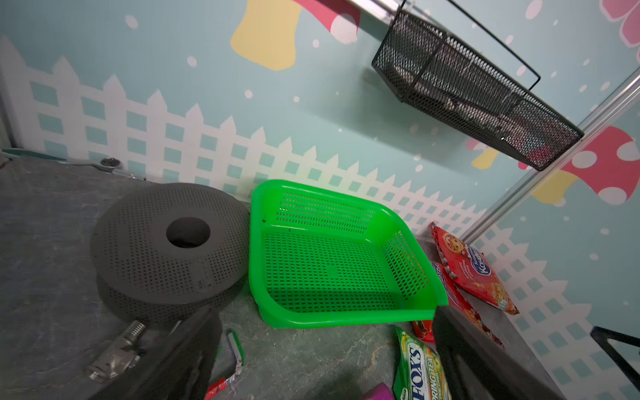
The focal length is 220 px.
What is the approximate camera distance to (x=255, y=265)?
302 mm

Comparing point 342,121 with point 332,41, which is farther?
point 342,121

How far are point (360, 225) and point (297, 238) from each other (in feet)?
0.57

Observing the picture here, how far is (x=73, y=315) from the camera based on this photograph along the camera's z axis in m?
0.26

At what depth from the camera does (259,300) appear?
0.27 m

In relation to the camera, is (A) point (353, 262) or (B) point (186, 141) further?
(A) point (353, 262)

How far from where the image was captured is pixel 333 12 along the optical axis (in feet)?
1.25

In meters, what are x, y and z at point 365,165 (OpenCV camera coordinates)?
(0.110, -0.071, 0.580)

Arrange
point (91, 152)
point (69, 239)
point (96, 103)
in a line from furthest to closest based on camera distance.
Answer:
point (91, 152)
point (96, 103)
point (69, 239)

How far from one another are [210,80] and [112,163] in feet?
0.84

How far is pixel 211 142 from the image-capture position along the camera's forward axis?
0.47 metres

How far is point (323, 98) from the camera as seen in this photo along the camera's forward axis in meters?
0.46

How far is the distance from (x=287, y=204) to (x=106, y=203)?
1.019ft

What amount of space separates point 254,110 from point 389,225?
40.8 centimetres

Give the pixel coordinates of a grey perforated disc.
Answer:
(145, 256)

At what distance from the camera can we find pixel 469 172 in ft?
2.19

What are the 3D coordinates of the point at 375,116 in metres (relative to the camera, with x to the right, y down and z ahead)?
(0.118, -0.165, 0.506)

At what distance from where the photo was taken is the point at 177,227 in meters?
0.34
